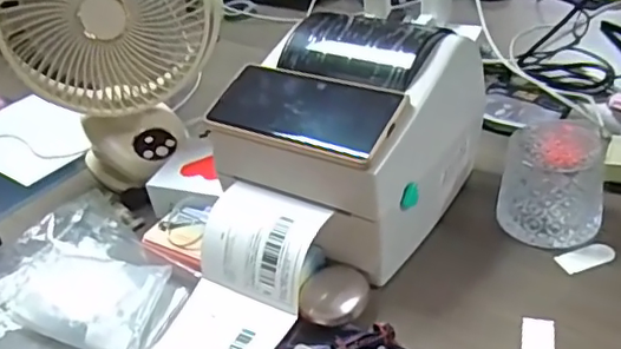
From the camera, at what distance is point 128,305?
54.1 centimetres

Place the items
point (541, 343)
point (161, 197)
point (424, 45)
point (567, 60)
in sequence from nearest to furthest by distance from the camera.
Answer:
1. point (541, 343)
2. point (424, 45)
3. point (161, 197)
4. point (567, 60)

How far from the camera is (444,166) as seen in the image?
584mm

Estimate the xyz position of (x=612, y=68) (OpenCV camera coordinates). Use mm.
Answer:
(361, -126, 794)

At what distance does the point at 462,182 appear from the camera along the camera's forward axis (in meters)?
0.66

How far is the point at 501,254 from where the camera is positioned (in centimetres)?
58.6

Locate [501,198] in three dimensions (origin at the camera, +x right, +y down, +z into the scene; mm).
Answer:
(175, 22, 608)

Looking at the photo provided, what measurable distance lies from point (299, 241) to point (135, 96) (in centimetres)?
29.2

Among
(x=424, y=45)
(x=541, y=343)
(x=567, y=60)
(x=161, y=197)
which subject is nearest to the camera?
(x=541, y=343)

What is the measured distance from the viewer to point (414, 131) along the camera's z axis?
51.9 centimetres

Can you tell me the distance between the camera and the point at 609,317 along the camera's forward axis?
0.51 meters

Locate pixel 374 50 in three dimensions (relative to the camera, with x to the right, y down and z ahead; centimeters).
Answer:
(5.4, -10.5, 56.0)

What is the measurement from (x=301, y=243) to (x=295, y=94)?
0.414 ft

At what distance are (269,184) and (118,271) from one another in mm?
151

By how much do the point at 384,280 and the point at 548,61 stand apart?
0.43 m

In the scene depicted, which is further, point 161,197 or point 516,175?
point 161,197

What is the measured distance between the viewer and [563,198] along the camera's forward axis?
555mm

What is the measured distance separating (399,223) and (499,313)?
10.7 cm

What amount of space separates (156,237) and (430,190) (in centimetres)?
25.0

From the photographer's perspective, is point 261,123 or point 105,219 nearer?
point 261,123

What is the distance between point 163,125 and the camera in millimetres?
745

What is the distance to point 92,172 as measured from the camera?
0.76 m
